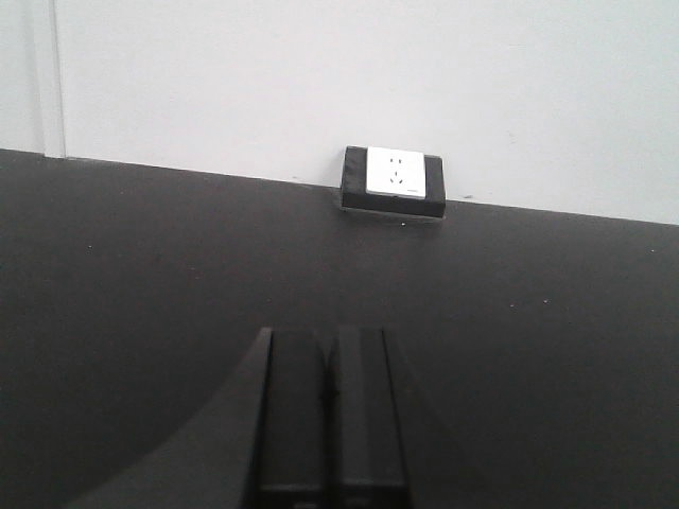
Q: I want to know how far the surface at (536, 423) is from the camera. A rough figure will do.
A: 37 centimetres
Q: camera to the surface at (127, 213) distance pls
A rough figure will do.
A: 62 centimetres
Q: In this image, which is closer: the wall socket near (395, 181) or the surface at (29, 395)?
A: The surface at (29, 395)
Q: Which is farther away in this picture, the surface at (79, 175) or the surface at (503, 187)?
A: The surface at (503, 187)
Q: What's the 3D distance the surface at (383, 36) to the wall socket near (395, 181)? A rough figure will do.
A: 20 centimetres
Q: What's the depth to the surface at (383, 36)? A rough figure will do.
A: 73 centimetres
Q: How far back from the lens is the surface at (398, 205)? A rough figure will do.
A: 73 centimetres
